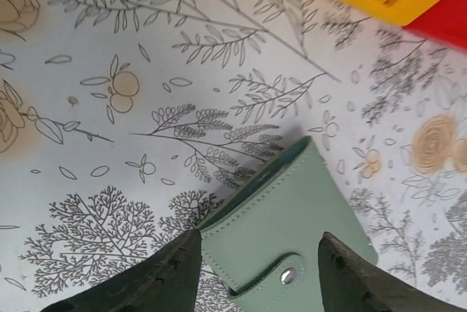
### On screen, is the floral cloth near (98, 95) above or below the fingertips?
In the image, the floral cloth near (98, 95) is above the fingertips.

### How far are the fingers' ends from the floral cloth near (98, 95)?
I estimate 83 mm.

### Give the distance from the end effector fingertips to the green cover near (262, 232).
That's about 36 mm.

